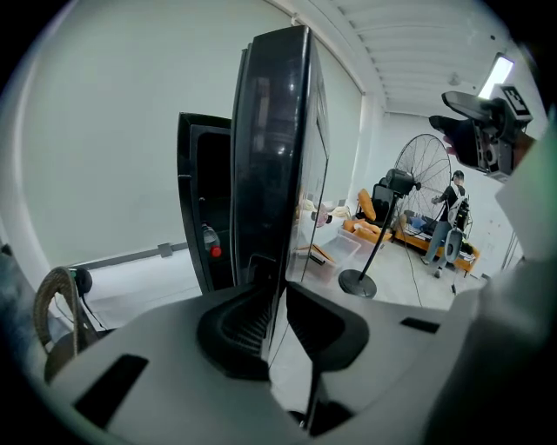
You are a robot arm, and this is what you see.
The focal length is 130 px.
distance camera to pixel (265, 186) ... 0.09 meters
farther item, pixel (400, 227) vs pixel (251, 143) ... pixel (400, 227)
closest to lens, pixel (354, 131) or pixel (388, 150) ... pixel (354, 131)
